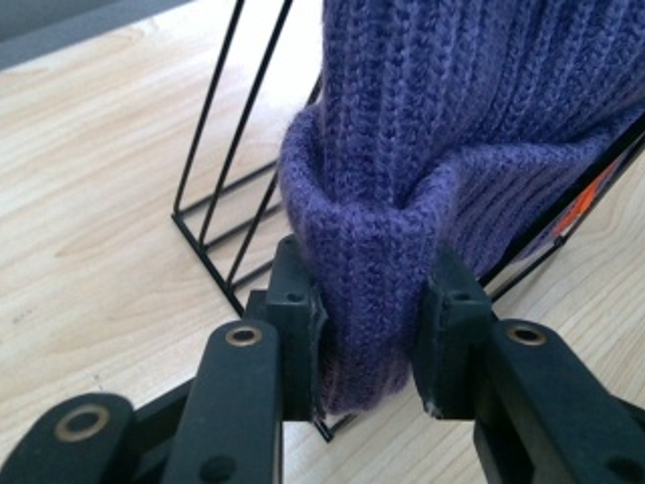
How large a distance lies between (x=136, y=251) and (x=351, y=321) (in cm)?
21.0

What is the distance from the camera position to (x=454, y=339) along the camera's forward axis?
73mm

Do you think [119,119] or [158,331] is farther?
[119,119]

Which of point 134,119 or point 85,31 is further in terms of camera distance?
point 85,31

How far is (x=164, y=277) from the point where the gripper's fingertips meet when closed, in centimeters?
16.9

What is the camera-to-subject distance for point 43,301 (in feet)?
0.776

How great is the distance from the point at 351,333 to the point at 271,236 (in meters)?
0.188

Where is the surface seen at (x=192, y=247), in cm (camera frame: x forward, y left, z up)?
(25.8, 7.7, -0.3)

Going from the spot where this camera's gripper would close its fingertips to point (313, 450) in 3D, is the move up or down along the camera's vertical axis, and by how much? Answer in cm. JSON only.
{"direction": "down", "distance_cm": 9.3}

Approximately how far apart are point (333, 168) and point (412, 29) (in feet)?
0.080

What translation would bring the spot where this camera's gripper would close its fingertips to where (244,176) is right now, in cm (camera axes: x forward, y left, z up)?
(17.2, 5.9, 4.9)

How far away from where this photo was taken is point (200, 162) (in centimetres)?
29.3

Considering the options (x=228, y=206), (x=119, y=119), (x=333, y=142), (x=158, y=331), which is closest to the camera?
(x=333, y=142)

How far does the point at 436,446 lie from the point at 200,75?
30.2 centimetres

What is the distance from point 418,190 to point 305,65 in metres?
0.307

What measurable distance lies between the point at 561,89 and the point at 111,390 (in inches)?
8.90

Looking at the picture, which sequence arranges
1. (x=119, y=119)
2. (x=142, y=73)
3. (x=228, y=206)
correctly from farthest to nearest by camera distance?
1. (x=142, y=73)
2. (x=119, y=119)
3. (x=228, y=206)

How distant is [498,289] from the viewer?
0.257 meters

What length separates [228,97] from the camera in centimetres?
32.7

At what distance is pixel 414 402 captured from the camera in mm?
222

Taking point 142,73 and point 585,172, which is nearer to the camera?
point 585,172

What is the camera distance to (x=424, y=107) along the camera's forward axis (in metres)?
0.070

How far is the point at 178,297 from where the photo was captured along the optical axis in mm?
243

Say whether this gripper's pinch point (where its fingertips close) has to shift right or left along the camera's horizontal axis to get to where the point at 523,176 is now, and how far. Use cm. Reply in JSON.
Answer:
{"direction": "right", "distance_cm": 3.0}

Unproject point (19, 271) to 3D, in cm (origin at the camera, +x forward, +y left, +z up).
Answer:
(24.5, 17.4, -1.7)

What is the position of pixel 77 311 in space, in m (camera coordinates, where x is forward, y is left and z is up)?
(0.235, 0.134, -0.038)

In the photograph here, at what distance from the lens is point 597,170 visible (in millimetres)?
90
